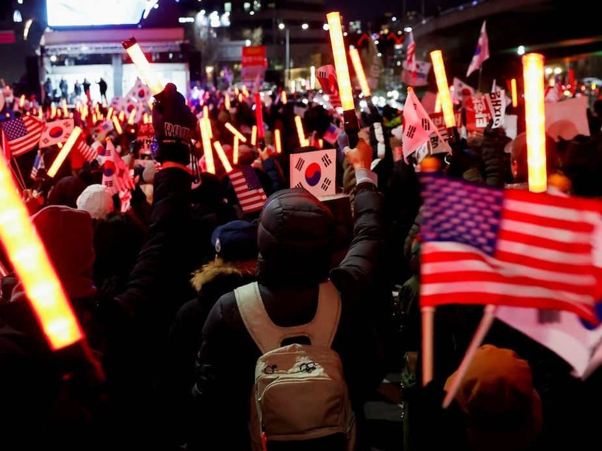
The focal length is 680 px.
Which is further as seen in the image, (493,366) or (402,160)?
(402,160)

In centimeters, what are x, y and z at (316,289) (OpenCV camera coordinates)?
(6, 25, 265)

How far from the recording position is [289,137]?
13.2 metres

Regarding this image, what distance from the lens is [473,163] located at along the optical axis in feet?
20.5

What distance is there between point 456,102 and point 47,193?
1021 centimetres

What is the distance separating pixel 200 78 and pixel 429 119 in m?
38.0

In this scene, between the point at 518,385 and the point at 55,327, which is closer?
the point at 55,327

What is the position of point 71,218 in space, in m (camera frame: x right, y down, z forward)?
(-0.79, -0.02, 2.32)

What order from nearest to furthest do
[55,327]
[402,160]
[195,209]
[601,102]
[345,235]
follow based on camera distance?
[55,327], [345,235], [195,209], [402,160], [601,102]

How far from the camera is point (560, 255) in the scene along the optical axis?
6.24 ft

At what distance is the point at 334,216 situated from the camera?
466 centimetres

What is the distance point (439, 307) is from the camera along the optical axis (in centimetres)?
344

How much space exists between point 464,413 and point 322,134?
10526 mm

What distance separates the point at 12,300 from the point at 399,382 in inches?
188

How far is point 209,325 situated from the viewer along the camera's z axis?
8.67 ft

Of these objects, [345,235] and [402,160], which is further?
[402,160]

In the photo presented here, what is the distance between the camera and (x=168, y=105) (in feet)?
10.1

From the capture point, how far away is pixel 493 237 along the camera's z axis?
6.32 ft

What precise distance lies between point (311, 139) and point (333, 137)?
0.51m

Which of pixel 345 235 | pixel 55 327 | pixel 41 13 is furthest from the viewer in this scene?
pixel 41 13

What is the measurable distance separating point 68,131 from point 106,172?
200 cm

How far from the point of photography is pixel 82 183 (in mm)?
6101

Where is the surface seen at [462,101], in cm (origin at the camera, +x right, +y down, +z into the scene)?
(325, -249, 1370)
